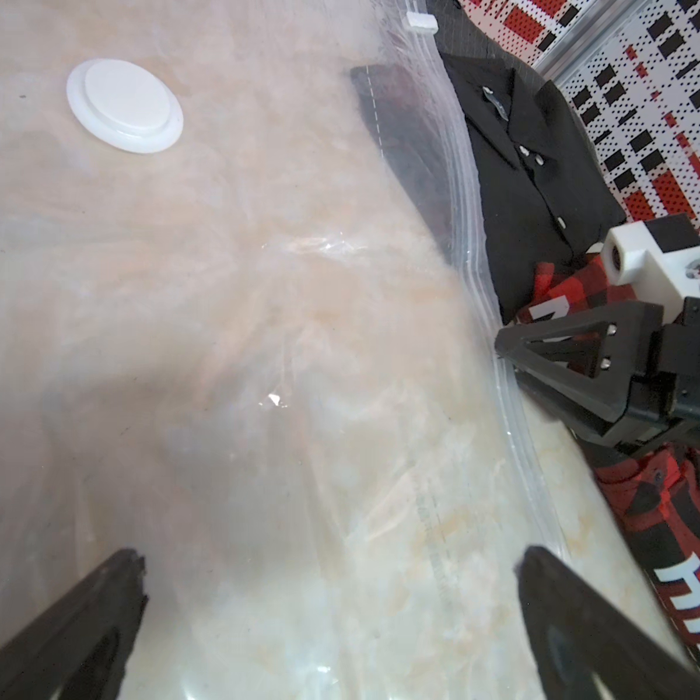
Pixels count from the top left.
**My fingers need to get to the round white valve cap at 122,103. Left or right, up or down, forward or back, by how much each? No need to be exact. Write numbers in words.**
left by eleven centimetres, up by ten centimetres, forward by eighteen centimetres

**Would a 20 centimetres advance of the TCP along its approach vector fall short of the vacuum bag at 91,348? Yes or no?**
no

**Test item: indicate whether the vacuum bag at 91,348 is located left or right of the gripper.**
left

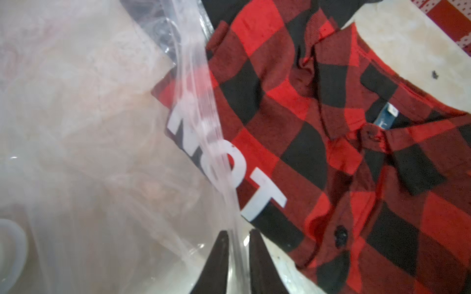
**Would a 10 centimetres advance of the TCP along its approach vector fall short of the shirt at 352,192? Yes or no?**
no

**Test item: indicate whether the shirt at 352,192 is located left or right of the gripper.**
right

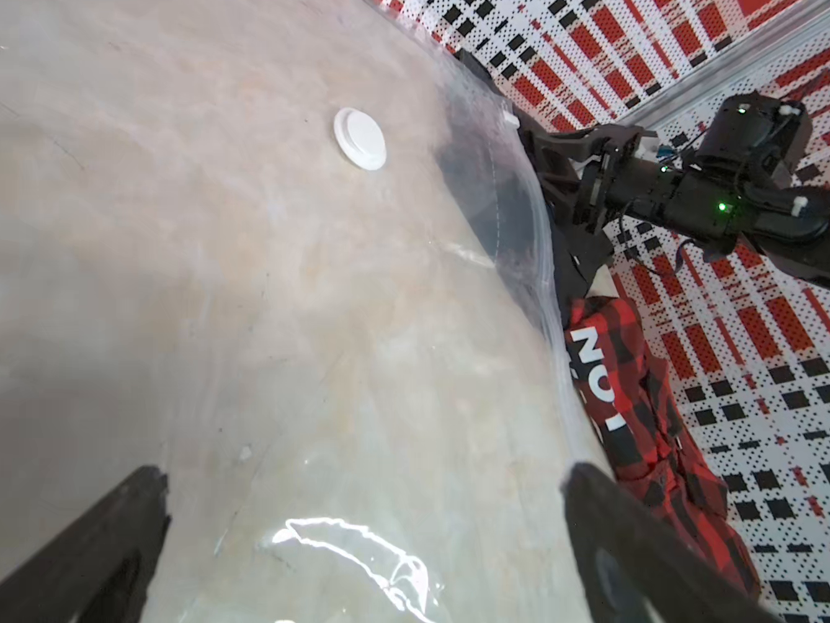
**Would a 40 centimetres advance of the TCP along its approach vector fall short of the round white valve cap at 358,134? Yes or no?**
no

